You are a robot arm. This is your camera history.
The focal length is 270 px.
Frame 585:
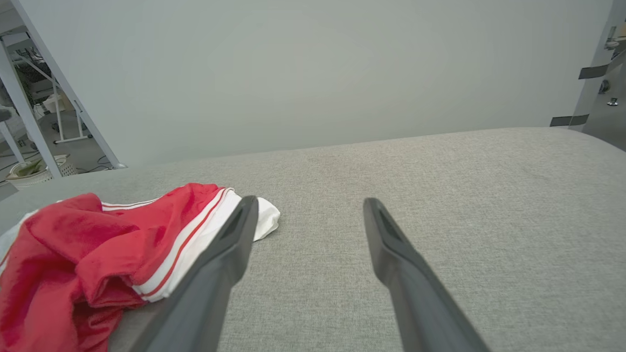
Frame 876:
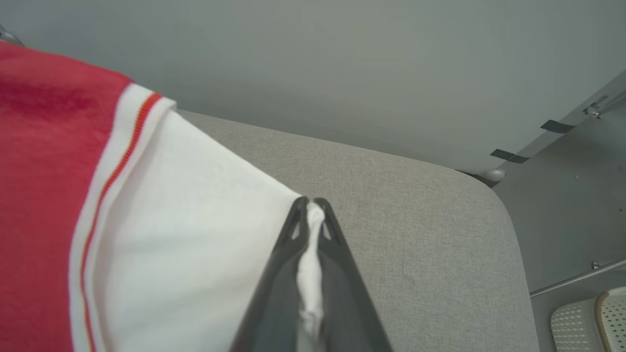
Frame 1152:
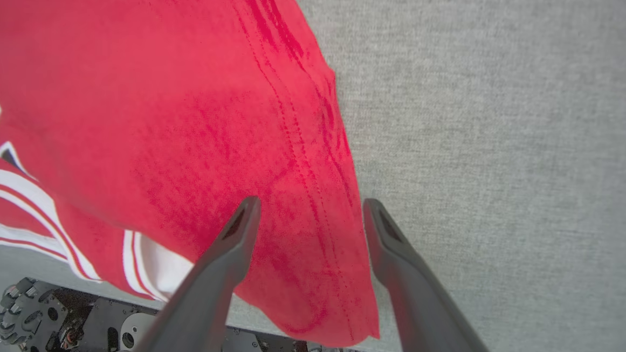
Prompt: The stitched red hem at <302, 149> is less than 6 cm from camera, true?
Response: No.

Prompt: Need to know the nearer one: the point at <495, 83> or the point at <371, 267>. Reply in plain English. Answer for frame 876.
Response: The point at <371, 267> is closer.

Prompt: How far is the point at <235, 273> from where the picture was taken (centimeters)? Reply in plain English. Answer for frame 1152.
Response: Around 7.8 cm.

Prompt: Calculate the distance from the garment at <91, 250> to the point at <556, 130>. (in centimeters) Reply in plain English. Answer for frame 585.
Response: roughly 57.0 cm

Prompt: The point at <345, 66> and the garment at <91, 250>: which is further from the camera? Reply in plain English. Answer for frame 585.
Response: The point at <345, 66> is further.

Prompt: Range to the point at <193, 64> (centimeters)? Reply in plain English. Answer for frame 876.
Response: About 49.6 cm from the camera.

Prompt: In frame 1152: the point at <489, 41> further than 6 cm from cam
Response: Yes.

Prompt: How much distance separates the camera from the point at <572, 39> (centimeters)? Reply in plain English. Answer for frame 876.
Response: 32.5 cm.

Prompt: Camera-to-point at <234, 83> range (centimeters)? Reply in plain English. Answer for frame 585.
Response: 59.6 cm.

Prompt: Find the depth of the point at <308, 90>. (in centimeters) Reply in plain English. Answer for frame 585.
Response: Roughly 57.7 cm.

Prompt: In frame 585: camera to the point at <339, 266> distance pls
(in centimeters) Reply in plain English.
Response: Maybe 21.9 cm.

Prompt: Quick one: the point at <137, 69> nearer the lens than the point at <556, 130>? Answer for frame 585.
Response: No.

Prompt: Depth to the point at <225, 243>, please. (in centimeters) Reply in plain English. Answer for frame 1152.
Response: It's roughly 7.9 cm from the lens.

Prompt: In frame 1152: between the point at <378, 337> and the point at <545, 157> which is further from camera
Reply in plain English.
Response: Farther: the point at <378, 337>

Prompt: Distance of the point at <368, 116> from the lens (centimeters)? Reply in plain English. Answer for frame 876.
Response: I'd say 51.1 cm.

